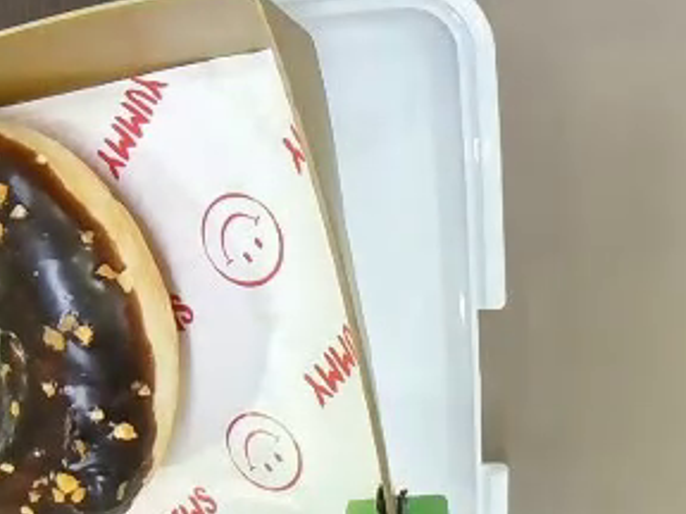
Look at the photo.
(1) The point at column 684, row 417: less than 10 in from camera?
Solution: no
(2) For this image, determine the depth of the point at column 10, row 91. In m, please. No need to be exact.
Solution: 0.16 m
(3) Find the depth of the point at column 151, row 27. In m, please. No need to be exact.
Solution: 0.14 m
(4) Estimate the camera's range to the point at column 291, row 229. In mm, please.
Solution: 159 mm
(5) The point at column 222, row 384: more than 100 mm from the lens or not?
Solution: yes
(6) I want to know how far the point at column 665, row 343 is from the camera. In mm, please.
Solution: 478 mm
